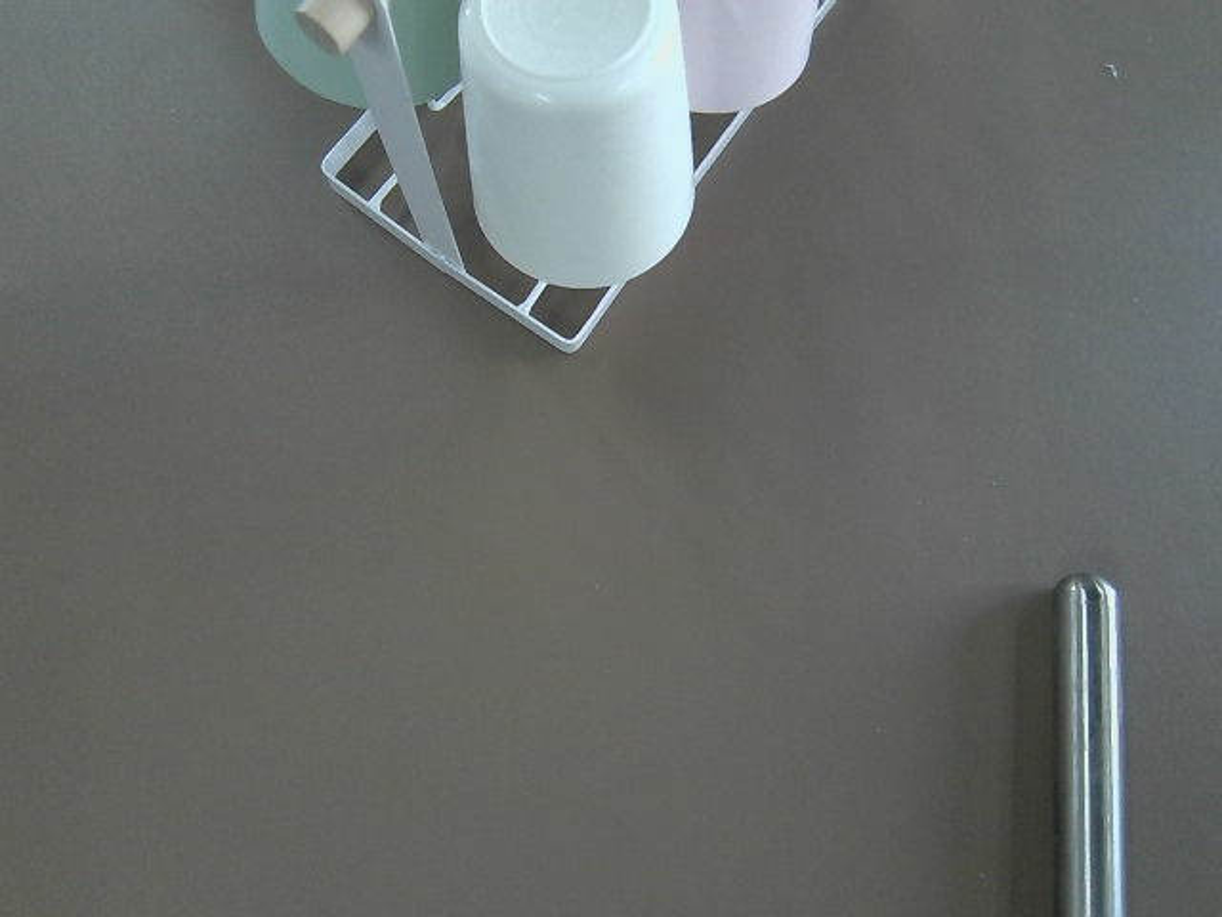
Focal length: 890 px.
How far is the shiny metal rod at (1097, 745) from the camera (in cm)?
32.1
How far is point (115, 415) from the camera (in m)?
0.367
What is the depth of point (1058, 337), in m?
0.390
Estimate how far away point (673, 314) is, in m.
0.384
